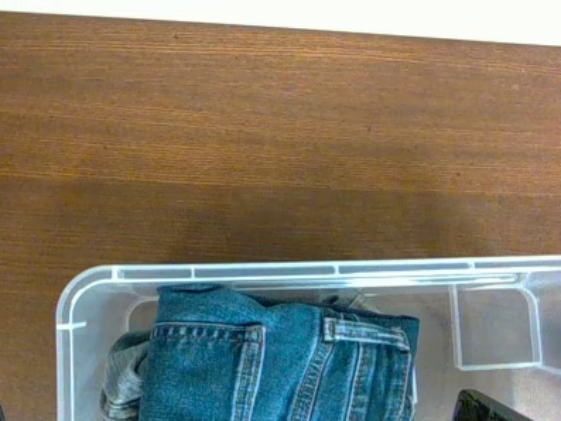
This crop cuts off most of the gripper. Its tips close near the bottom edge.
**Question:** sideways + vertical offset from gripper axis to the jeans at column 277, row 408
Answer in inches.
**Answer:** right: 1 / down: 5

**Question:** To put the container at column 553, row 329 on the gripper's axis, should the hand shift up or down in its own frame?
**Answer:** down

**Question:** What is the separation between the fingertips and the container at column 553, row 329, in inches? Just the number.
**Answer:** 17

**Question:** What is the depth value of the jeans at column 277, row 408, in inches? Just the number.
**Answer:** 11

